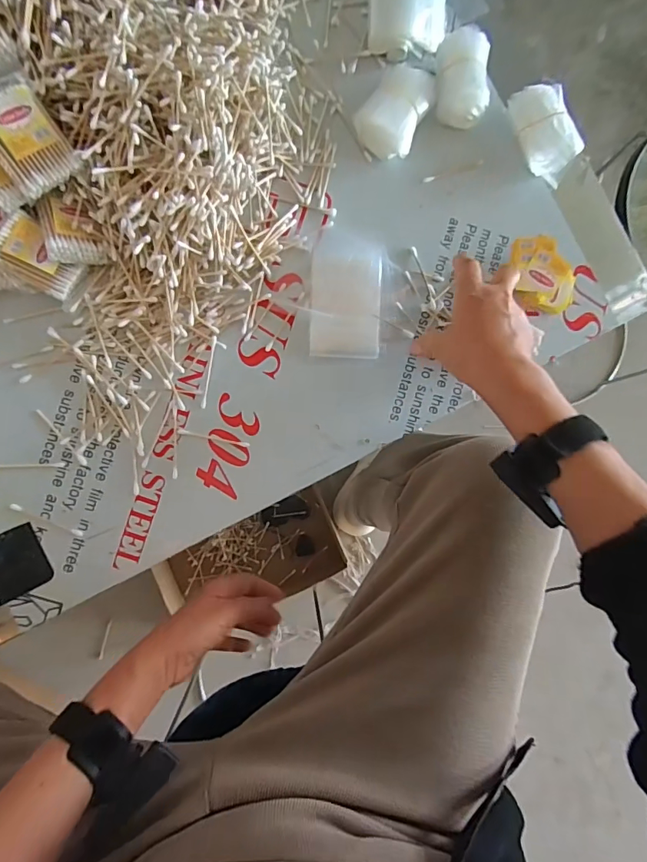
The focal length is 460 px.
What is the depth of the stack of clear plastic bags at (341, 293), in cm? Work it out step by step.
Endpoints: (347, 233), (343, 358)
Real span ≈ 12.8 cm
Apparent span = sqrt((347 - 343)^2 + (358 - 233)^2) = 125 px
Distance from the camera = focal length * real span / apparent span = 460 * 12.8 / 125 = 47.1 cm
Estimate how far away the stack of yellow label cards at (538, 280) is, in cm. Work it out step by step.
Endpoints: (542, 235), (542, 313)
Real span ≈ 8.2 cm
Apparent span = 313 - 235 = 78 px
Distance from the camera = focal length * real span / apparent span = 460 * 8.2 / 78 = 48.4 cm
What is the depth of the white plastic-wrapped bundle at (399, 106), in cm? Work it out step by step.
Endpoints: (421, 69), (376, 158)
Real span ≈ 10.2 cm
Apparent span = sqrt((421 - 376)^2 + (158 - 69)^2) = 100 px
Distance from the camera = focal length * real span / apparent span = 460 * 10.2 / 100 = 46.9 cm
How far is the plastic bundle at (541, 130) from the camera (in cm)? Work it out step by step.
Endpoints: (517, 92), (555, 188)
Real span ≈ 10.7 cm
Apparent span = sqrt((555 - 517)^2 + (188 - 92)^2) = 103 px
Distance from the camera = focal length * real span / apparent span = 460 * 10.7 / 103 = 47.8 cm
